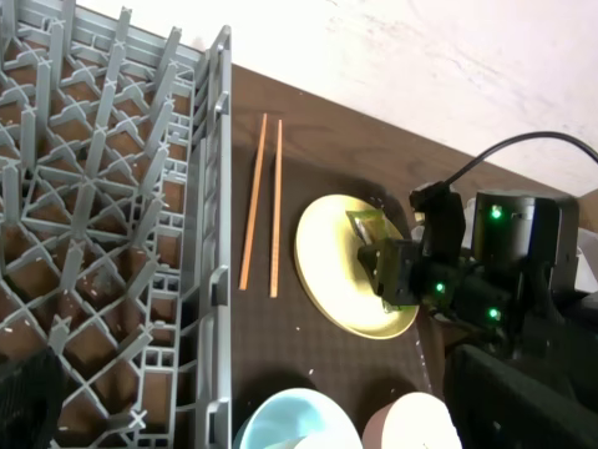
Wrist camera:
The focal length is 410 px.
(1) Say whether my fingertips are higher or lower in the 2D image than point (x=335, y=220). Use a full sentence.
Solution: In the 2D image, the fingertips appear lower than point (x=335, y=220).
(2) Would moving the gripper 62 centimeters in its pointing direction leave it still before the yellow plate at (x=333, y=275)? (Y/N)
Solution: N
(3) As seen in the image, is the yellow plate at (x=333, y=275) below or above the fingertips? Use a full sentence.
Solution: The yellow plate at (x=333, y=275) appears above the fingertips in the image.
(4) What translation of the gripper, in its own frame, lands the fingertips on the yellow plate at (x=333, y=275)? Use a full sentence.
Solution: It's 10.0 centimeters to the right, 19.2 centimeters down and 33.4 centimeters forward in the gripper's frame.
